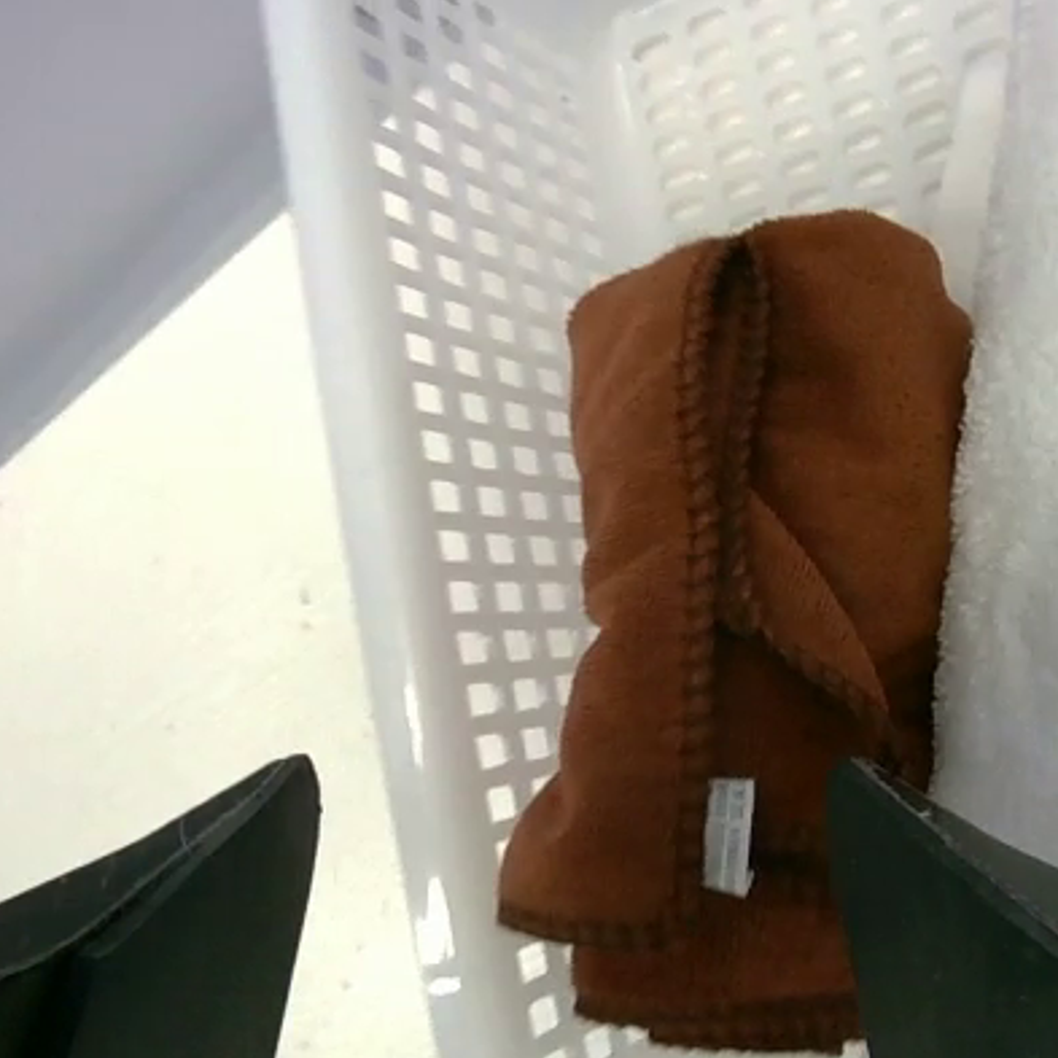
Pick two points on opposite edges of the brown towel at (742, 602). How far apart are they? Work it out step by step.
Actual span ≈ 15.0 cm
Edges: (687, 1042), (791, 219)
Span in pixels = √((791 - 687)² + (1042 - 219)²) = 830 px
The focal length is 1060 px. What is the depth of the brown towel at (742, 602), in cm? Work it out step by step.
Depth = focal length · actual span / span in pixels = 1060 · 15.0 / 830 = 19.2 cm
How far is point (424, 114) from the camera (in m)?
0.221
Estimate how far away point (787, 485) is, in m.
0.188
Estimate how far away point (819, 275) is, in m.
0.193
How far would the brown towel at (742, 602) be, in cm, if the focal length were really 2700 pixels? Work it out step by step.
Depth = focal length · actual span / span in pixels = 2700 · 15.0 / 830 = 48.8 cm
